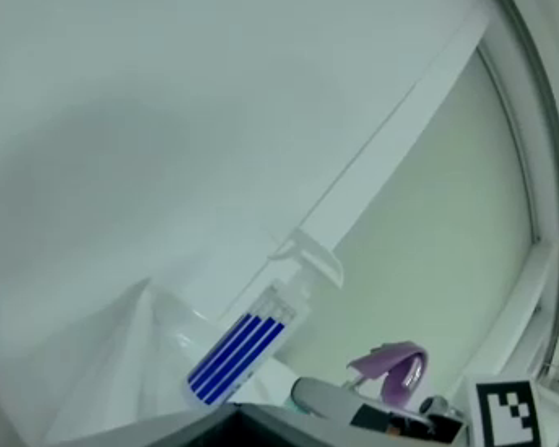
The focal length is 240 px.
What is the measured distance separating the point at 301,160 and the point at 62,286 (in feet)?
1.599

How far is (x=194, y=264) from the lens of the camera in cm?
40.3

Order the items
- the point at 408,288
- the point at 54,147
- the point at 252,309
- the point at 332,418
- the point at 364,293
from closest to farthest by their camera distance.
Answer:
the point at 332,418 → the point at 252,309 → the point at 54,147 → the point at 364,293 → the point at 408,288

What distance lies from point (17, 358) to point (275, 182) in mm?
611

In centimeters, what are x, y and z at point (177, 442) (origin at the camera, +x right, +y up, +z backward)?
(-2.9, -6.6, -5.1)

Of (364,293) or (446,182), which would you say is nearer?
(364,293)

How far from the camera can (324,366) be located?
2.460 feet

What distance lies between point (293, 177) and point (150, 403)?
16.53 inches

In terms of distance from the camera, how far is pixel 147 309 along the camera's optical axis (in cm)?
30.6

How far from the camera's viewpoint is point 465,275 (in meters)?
1.054

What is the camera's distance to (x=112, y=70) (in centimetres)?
33.9

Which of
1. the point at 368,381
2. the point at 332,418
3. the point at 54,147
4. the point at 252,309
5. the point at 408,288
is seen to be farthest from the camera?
the point at 408,288

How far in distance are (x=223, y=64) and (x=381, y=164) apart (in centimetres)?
37.8

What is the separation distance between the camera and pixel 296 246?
306 millimetres

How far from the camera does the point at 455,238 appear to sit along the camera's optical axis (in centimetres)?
98.2

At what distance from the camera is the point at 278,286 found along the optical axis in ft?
0.883

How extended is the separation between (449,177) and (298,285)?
959mm

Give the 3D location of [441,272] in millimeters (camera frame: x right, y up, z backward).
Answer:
(690, -175, -960)

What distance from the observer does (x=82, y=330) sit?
31.9cm

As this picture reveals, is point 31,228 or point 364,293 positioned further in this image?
point 364,293

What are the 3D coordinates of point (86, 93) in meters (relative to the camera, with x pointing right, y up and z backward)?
(-0.299, 0.234, -0.324)

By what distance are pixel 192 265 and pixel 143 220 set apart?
113 millimetres

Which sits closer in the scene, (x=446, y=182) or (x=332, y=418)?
(x=332, y=418)
